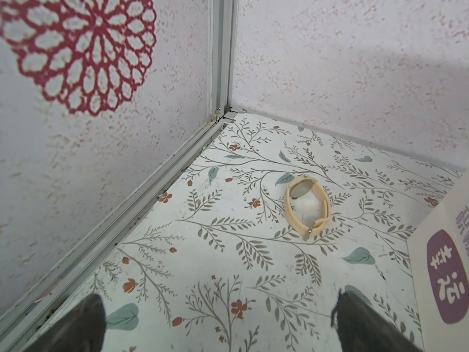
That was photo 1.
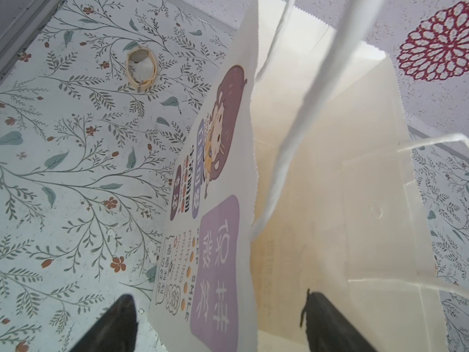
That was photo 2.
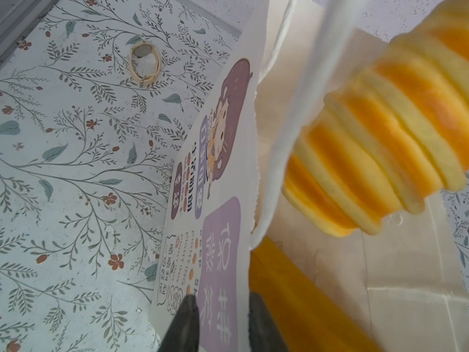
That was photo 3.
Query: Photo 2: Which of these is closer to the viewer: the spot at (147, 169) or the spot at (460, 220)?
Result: the spot at (147, 169)
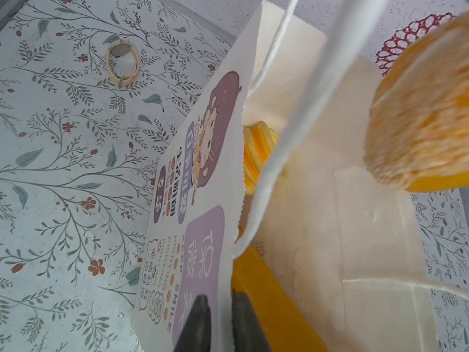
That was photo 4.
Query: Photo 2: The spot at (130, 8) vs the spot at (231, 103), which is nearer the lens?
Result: the spot at (231, 103)
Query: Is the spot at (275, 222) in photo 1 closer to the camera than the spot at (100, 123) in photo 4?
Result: yes
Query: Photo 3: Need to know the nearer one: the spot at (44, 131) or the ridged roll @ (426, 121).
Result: the ridged roll @ (426, 121)
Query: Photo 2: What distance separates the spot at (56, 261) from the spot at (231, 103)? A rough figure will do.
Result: 294 millimetres
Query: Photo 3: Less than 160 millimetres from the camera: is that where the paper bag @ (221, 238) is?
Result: yes
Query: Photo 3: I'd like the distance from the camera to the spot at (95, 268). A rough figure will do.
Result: 296 millimetres
